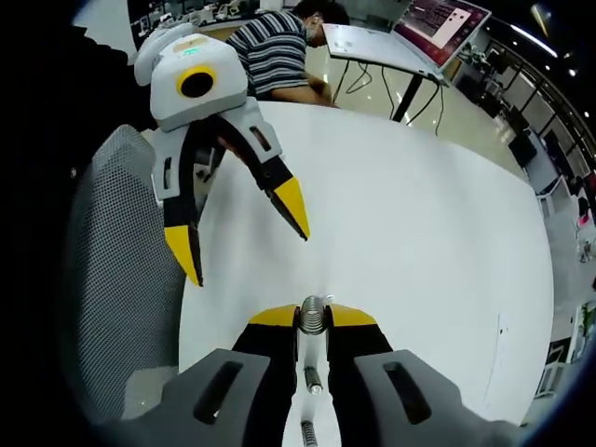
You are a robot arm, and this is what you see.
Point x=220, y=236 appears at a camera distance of 10.1 in.
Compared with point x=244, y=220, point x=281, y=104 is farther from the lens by 4.6 in.
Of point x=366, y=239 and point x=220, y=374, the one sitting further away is point x=366, y=239.
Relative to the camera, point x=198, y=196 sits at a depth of 10.4 in.
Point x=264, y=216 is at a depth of 10.7 in.
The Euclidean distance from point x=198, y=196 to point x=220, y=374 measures 10.7 in.
